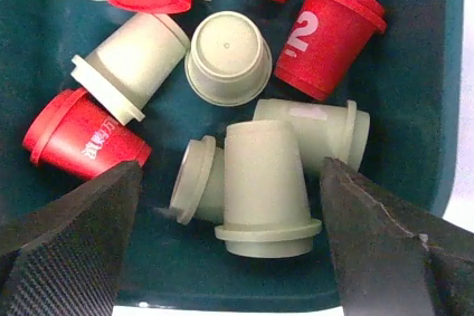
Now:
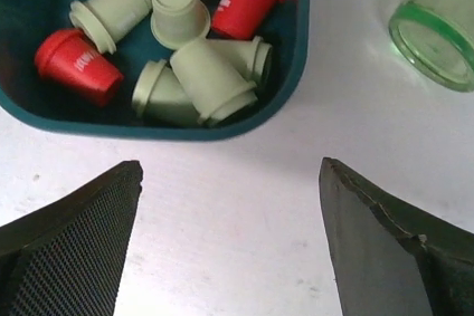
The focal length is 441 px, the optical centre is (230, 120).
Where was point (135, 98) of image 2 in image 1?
[177, 204]
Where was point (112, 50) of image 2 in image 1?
[137, 118]
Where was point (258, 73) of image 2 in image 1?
[353, 159]
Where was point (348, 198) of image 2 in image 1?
on the gripper
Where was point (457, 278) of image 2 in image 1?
on the gripper
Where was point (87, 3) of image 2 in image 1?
[97, 58]
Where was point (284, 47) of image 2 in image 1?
[391, 119]
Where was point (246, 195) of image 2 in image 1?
hidden
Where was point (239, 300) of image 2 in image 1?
out of view
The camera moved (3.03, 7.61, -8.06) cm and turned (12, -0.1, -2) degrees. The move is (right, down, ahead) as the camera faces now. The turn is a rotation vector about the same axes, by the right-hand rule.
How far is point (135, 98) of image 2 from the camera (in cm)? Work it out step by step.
Same point in image 1: (177, 204)
Lens distortion: small
With the camera's turn undone = (177, 204) rotated by (-12, 0.1, 2) degrees = (170, 303)
Shift in y = 303 - 98 = 205 px
Pixels from centre = 303 - 120 = 183 px
Depth = (focal length * move down - pixels from centre * move ahead) / shift = (441 * 7.61 - 183 * (-8.06)) / 205 = (3356.01 - (-1474.98)) / 205 = 4830.99 / 205 = 23.6 cm
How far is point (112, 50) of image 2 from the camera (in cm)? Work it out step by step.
Same point in image 1: (137, 118)
Lens distortion: small
With the camera's turn undone = (137, 118) rotated by (-12, 0.1, 2) degrees = (134, 208)
Shift in y = 208 - 50 = 158 px
Pixels from centre = 208 - 120 = 88 px
Depth = (focal length * move down - pixels from centre * move ahead) / shift = (441 * 7.61 - 88 * (-8.06)) / 158 = (3356.01 - (-709.28)) / 158 = 4065.29 / 158 = 25.7 cm
